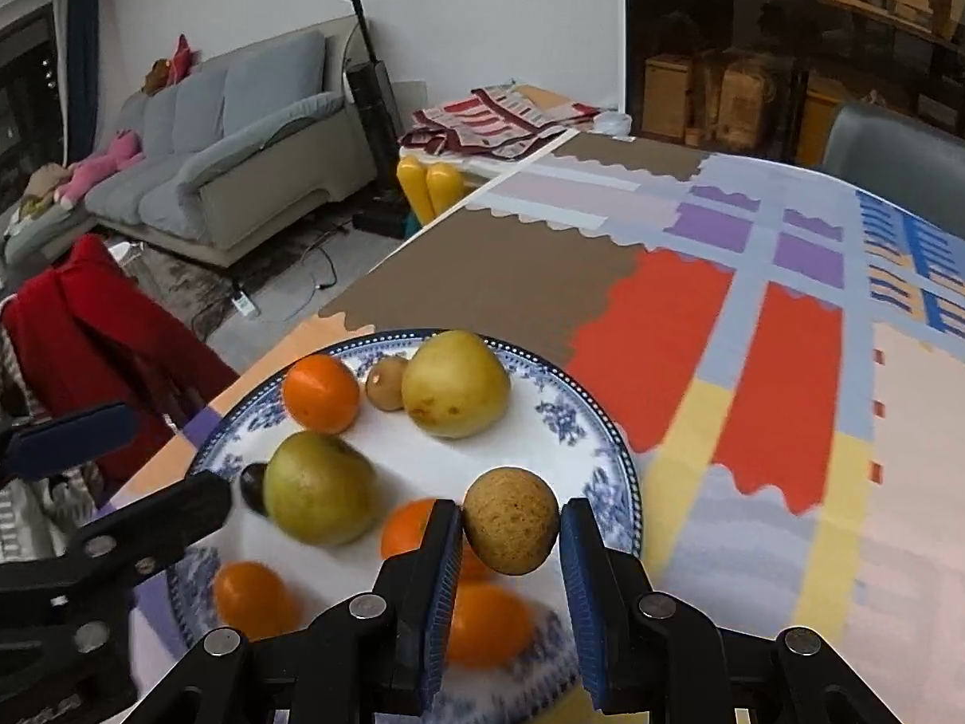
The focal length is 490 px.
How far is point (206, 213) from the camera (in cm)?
135.3
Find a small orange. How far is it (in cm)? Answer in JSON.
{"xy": [319, 388], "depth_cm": 21.8}
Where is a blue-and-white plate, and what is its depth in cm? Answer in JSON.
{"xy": [553, 431], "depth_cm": 22.5}
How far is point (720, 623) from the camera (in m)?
0.162
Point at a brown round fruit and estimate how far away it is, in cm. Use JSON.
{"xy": [509, 507], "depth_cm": 11.7}
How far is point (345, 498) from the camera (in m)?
0.175
